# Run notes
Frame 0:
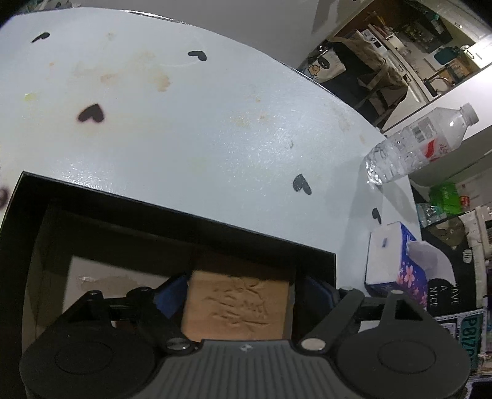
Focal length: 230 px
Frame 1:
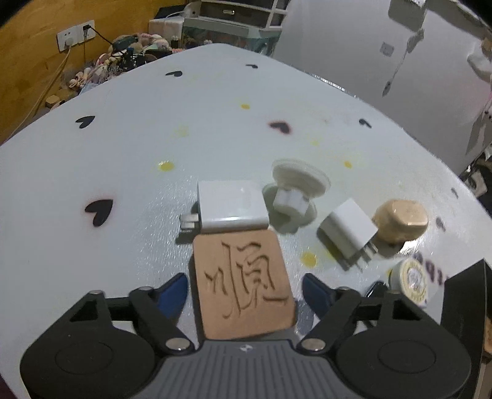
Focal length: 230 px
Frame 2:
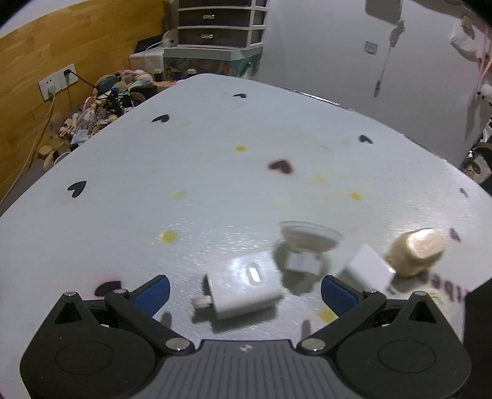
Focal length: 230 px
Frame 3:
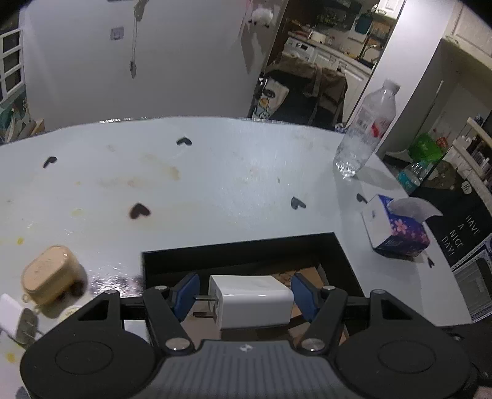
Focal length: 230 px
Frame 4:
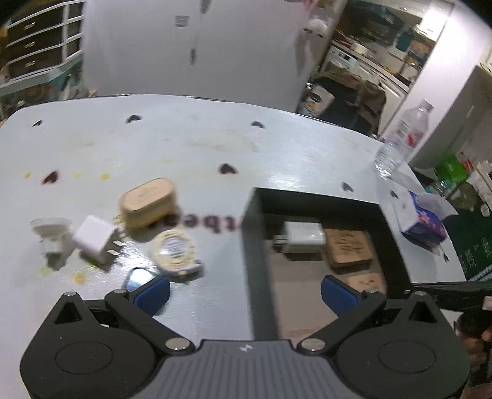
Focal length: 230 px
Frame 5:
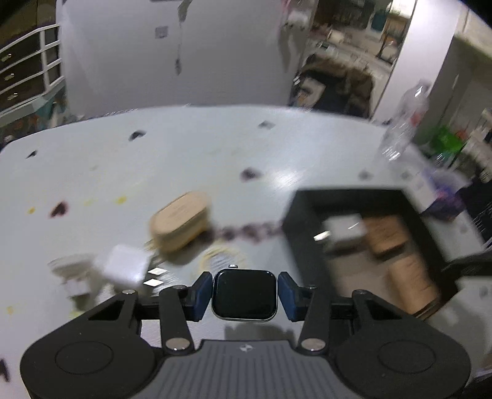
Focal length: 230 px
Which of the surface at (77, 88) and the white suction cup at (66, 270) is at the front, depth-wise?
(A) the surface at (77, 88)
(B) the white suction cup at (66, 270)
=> (B)
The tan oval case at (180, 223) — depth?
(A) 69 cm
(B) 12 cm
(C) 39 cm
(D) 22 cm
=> (D)
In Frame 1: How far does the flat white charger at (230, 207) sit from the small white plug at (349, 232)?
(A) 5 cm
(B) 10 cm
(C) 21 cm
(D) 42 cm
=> (B)
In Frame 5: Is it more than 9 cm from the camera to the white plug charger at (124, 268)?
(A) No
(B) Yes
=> (B)
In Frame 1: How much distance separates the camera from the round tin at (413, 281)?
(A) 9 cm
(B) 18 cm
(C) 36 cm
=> (B)
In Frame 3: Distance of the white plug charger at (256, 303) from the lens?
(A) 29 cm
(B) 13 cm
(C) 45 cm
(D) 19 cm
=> (B)
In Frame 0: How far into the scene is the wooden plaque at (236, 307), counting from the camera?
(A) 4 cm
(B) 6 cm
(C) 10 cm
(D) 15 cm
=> (D)
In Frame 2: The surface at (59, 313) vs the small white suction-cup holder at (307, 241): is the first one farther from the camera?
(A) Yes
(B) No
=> (B)
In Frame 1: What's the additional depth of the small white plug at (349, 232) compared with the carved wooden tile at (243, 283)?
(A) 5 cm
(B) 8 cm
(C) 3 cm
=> (C)
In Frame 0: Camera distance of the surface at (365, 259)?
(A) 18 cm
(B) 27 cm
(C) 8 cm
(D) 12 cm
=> (B)
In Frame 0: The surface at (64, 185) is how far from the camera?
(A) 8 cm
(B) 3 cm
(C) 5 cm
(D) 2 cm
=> (A)
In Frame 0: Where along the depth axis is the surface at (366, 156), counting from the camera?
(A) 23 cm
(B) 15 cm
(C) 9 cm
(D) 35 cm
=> (D)
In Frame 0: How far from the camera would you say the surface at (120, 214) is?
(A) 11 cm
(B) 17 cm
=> (A)
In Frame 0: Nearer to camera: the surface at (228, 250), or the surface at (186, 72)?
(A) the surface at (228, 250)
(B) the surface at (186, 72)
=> (A)
